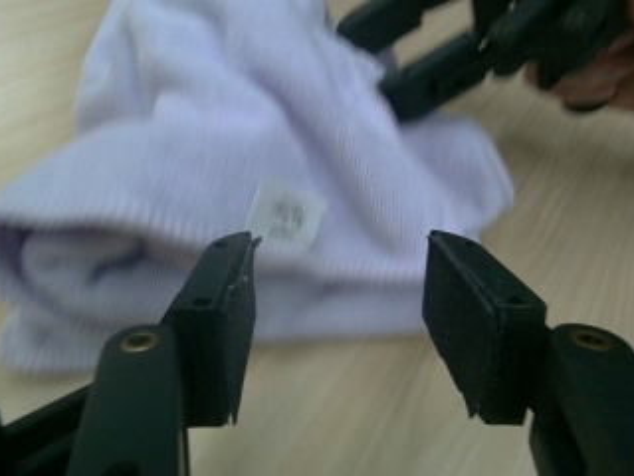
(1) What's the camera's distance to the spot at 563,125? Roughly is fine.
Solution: Approximately 0.32 meters
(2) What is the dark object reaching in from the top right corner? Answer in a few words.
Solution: Another black gripper
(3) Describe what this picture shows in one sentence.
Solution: A crumpled pale lavender knitted cloth item lies on a light wooden surface, with black gripper jaws in front and another black gripper at the top right touching the fabric.
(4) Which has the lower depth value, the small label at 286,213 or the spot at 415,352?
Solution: The small label at 286,213
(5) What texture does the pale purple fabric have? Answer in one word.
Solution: Ribbed
